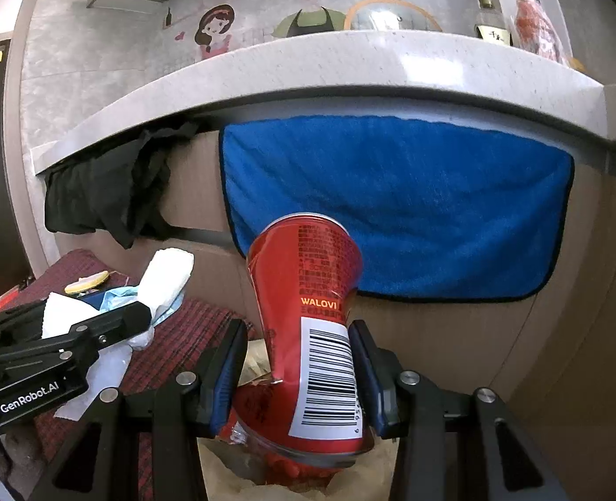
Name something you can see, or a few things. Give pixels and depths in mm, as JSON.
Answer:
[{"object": "crushed red drink can", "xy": [312, 302], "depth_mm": 106}]

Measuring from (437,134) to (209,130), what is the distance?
9.69 inches

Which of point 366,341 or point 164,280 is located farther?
point 164,280

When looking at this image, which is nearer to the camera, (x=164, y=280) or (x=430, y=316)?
(x=164, y=280)

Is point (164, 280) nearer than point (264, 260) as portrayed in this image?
No

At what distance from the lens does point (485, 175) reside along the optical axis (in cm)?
18.5

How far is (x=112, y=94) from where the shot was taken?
2.605ft

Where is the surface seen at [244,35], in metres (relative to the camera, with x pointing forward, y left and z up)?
(0.706, 0.211, 0.757)

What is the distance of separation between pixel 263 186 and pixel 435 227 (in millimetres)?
169

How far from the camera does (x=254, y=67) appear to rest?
0.205 m

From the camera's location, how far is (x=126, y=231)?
35.0cm

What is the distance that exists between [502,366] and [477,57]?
336 mm

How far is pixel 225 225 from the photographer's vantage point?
323 millimetres

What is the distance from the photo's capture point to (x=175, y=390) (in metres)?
0.067

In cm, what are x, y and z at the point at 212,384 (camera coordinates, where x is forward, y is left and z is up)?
(7.3, 2.9, -4.2)

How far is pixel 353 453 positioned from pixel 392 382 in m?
0.028

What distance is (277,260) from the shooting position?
0.120 m

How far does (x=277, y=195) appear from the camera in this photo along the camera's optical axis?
0.263 m
